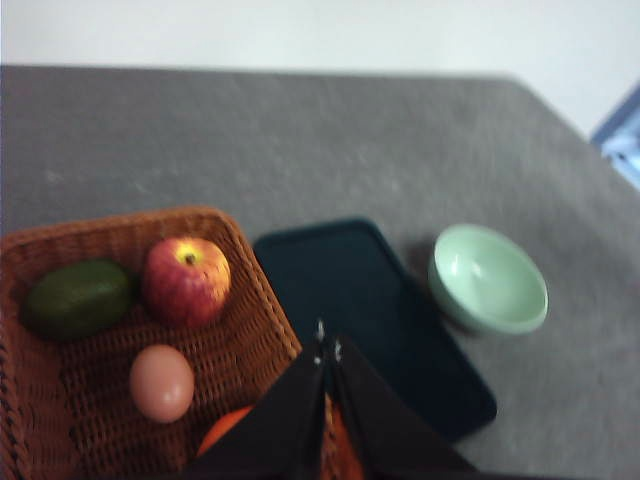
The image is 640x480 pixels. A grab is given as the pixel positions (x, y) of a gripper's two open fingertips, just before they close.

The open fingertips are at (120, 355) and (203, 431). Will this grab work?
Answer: Yes

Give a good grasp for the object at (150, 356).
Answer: [[113, 391], [206, 392]]

